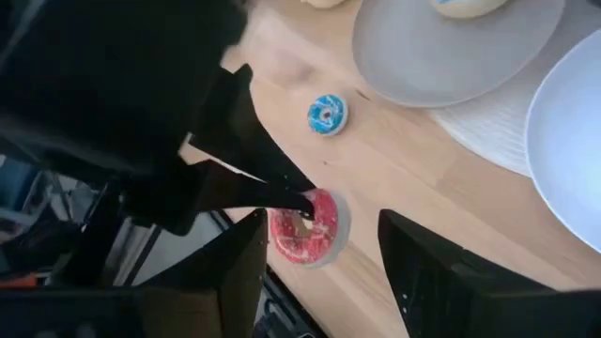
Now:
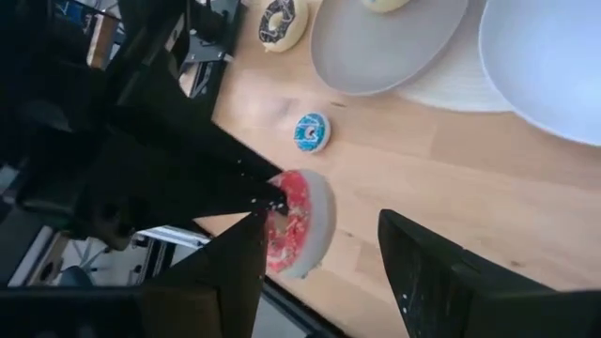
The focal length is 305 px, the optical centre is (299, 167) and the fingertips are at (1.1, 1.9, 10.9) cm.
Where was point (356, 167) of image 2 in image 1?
[361, 167]
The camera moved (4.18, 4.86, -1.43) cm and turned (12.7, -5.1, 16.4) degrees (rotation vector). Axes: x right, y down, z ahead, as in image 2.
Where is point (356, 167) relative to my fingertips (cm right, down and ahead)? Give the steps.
In image 1: (361, 167)
Lens distortion: small
Without the rotation = (361, 167) rotated by (-12.7, 5.1, -16.4) degrees = (398, 213)
Shift in y = 213 − 167 = 46 px
Pixels from centre = 213 − 167 = 46 px
Depth = (focal length × move down − pixels from centre × move ahead) / shift = (305 × 4.86 − 46 × (-1.43)) / 46 = (1482.3 − (-65.78)) / 46 = 1548.08 / 46 = 33.7 cm
Right of the camera = (x − centre x) × depth / focal length = (356 − 299) × 33.7 / 305 = 6.3 cm
Down from the camera = (y − centre y) × depth / focal length = (167 − 167) × 33.7 / 305 = 0.0 cm
From the fingertips = (right, down, depth) − fingertips = (6.3, 0.0, 33.7) − (1.1, 1.9, 10.9) = (5.2, -1.9, 22.8) cm
Would the fingertips close on that exact spot? no
